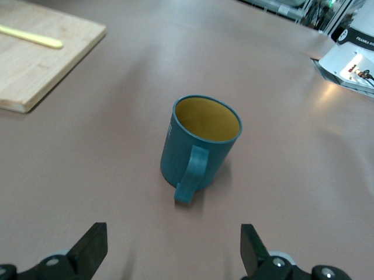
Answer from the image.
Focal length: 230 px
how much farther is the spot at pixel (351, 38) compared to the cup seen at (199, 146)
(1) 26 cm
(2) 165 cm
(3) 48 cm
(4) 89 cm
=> 3
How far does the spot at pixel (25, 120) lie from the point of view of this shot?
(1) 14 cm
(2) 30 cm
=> 2
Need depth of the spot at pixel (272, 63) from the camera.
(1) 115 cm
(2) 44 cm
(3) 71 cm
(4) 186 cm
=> 3
